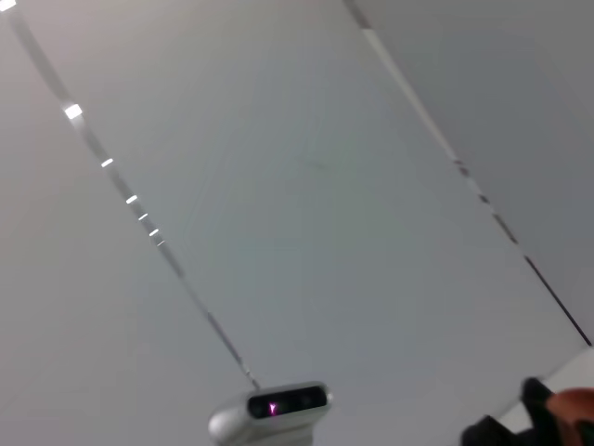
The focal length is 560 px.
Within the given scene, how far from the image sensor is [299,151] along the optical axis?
0.797 meters

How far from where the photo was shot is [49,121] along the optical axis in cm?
75.9

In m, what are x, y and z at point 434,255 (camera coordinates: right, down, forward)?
(0.189, 0.044, 0.807)

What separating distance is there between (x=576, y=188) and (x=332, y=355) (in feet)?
1.225

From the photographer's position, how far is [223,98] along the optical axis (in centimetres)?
79.1

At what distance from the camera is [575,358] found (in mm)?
799

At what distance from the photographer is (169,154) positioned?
2.537 ft

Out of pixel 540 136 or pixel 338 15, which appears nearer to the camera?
pixel 540 136

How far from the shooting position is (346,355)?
774 mm

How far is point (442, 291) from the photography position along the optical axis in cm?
80.2

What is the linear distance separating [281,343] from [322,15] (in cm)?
47.3

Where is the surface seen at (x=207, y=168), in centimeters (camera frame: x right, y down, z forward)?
(-13.3, -7.7, 77.8)

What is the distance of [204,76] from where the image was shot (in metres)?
0.791

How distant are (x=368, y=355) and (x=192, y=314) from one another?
0.246 metres

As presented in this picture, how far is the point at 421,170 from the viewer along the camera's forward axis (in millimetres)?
819

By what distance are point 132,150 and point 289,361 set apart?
358mm

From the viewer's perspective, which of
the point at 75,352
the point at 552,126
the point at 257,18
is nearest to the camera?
the point at 552,126

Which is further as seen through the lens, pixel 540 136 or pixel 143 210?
pixel 143 210

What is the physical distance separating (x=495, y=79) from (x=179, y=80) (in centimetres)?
41.8

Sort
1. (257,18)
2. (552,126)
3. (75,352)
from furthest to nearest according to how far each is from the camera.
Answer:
(257,18)
(75,352)
(552,126)

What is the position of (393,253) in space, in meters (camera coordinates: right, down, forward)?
(0.128, 0.041, 0.800)

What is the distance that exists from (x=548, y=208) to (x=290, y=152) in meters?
0.348

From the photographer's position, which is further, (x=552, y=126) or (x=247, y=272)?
(x=247, y=272)
